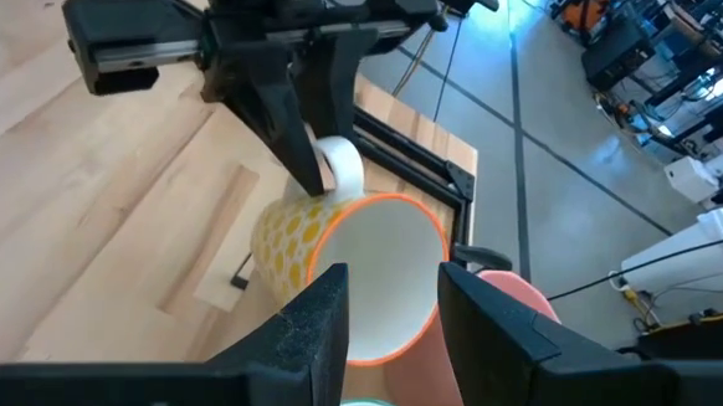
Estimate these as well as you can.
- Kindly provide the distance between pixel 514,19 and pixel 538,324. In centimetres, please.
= 406.9
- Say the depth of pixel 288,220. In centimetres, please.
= 21.8
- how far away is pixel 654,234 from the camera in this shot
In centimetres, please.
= 261.0
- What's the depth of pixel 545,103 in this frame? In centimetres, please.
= 287.0
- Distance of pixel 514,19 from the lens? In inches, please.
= 139.7
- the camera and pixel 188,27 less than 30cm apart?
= Yes.
